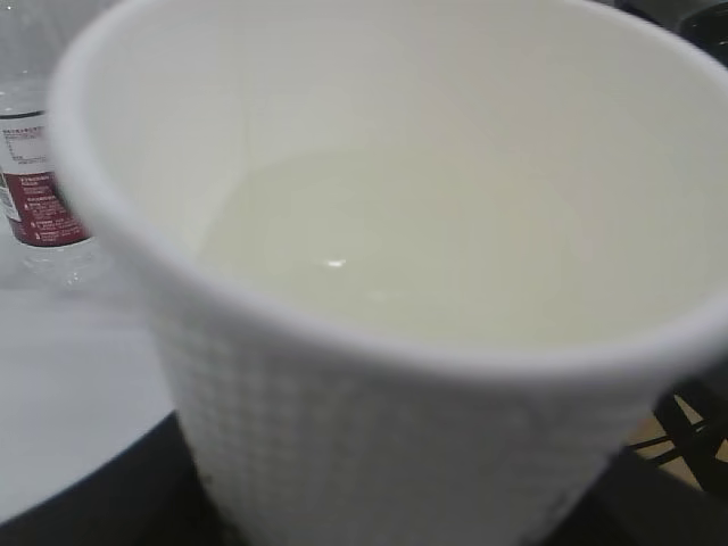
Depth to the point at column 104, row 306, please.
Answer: 38.3 centimeters
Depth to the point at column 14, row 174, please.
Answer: 38.7 centimeters
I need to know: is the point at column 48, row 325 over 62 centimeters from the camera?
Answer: no
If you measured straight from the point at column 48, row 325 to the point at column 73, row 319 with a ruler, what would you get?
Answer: 1.5 centimeters
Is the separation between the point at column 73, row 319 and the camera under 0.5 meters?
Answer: yes
